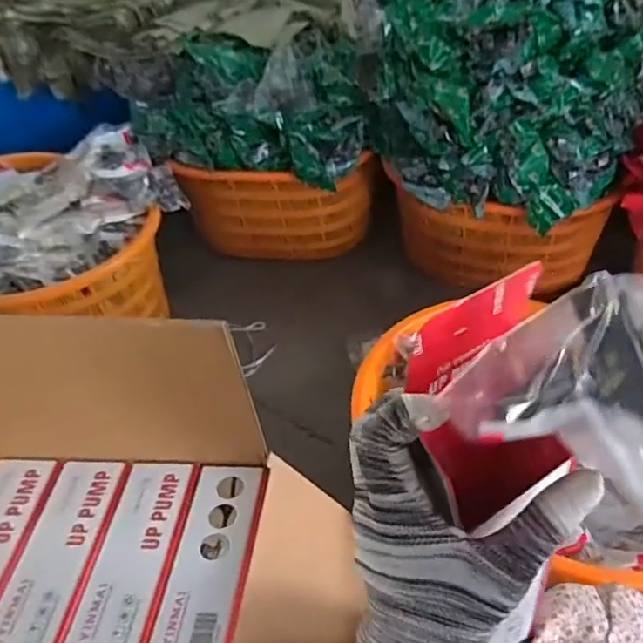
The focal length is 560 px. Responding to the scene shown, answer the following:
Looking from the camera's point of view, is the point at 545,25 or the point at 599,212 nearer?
the point at 545,25

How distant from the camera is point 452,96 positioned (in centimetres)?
110.2

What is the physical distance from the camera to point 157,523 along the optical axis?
0.64 m

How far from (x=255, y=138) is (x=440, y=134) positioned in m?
0.41

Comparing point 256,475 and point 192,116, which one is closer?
point 256,475

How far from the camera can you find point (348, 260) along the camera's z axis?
1.69 m

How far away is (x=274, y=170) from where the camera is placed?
53.90 inches

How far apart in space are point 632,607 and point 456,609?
32.1 cm

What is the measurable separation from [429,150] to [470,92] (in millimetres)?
132

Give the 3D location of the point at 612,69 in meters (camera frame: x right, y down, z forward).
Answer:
(0.544, -0.460, 1.056)

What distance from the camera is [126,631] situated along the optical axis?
54.6 cm

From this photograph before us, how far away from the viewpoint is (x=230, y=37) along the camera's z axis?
4.476 ft

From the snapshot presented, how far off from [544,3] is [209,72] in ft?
2.36

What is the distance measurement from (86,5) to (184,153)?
1.326ft

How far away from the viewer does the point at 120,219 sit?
125.2cm

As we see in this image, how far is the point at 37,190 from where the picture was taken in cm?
134.3

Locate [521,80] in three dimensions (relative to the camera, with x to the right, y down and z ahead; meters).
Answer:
(0.365, -0.425, 1.045)

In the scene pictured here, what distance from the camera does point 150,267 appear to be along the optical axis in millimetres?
1276

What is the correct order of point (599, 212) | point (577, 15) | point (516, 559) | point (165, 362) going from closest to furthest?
point (516, 559)
point (165, 362)
point (577, 15)
point (599, 212)

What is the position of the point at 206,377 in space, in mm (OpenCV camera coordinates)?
(-113, 61, 591)

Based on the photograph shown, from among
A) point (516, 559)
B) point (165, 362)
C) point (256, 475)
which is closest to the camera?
point (516, 559)

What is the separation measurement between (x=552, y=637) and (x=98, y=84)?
1.92 meters

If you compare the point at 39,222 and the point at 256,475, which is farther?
the point at 39,222
